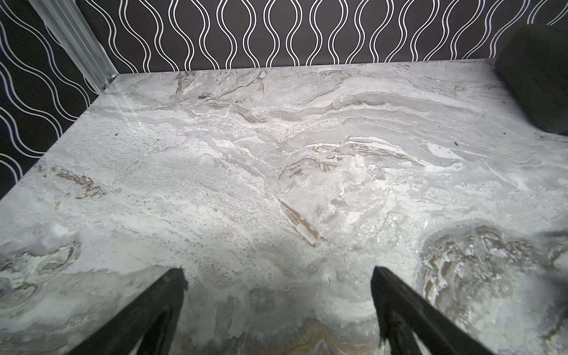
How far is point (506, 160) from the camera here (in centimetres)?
22.0

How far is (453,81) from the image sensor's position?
333mm

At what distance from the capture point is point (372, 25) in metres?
0.36

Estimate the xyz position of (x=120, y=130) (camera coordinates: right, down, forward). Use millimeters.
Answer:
(-212, -47, 264)

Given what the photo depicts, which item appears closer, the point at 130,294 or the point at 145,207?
the point at 130,294

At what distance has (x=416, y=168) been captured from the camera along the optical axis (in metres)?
0.21

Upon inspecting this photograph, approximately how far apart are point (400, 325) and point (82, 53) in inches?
19.03

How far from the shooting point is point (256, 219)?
18.0 cm

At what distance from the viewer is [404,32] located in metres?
0.37

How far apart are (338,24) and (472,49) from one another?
0.29 m

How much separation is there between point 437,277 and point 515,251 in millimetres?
73

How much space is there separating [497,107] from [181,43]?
0.52 metres

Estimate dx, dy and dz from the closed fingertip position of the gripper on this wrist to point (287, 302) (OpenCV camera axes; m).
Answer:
(0.006, 0.038, 0.044)

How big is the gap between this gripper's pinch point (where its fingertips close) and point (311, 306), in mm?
62

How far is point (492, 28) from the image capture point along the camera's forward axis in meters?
0.38

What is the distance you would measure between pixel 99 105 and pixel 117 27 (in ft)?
0.50

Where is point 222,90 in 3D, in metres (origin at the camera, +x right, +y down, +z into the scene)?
(-0.092, -0.118, 0.322)

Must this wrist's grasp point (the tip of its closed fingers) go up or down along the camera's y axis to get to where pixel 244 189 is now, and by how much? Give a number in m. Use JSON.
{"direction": "up", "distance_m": 0.030}

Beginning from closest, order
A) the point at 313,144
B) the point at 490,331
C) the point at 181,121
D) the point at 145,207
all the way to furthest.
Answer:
the point at 490,331
the point at 145,207
the point at 313,144
the point at 181,121

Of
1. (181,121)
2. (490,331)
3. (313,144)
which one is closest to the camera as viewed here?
(490,331)

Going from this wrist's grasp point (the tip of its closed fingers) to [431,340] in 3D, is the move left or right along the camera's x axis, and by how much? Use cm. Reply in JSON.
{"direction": "right", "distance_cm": 4.7}

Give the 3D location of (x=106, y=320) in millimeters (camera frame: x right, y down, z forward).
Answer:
(-117, 97, 135)

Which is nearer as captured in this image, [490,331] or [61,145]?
[490,331]

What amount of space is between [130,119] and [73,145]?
68mm

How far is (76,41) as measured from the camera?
0.30 meters

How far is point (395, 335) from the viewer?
0.263 ft

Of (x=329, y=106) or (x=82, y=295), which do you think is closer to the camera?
(x=82, y=295)
